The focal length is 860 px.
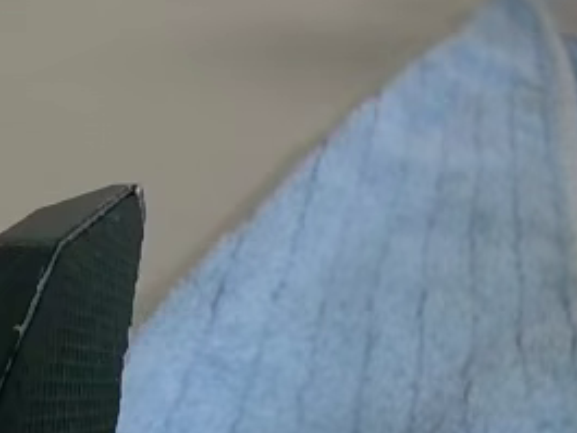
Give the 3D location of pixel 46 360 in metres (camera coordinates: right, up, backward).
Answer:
(-0.020, -0.012, -0.073)

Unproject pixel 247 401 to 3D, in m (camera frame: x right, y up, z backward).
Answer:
(-0.008, -0.037, -0.177)

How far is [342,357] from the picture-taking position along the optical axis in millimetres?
189

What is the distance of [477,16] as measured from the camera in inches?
15.07

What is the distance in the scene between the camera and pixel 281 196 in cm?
24.3

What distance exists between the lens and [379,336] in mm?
196

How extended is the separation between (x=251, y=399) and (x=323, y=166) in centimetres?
9.8

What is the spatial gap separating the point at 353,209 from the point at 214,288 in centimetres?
5.2

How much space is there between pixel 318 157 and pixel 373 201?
0.093 feet

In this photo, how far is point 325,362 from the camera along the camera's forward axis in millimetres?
188

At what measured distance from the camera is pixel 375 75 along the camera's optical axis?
0.329m

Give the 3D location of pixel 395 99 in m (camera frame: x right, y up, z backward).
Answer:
(0.038, 0.042, -0.303)

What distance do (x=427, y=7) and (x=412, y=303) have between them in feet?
0.748

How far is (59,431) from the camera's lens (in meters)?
0.076

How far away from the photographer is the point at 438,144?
10.87 inches

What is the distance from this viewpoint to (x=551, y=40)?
1.191 ft
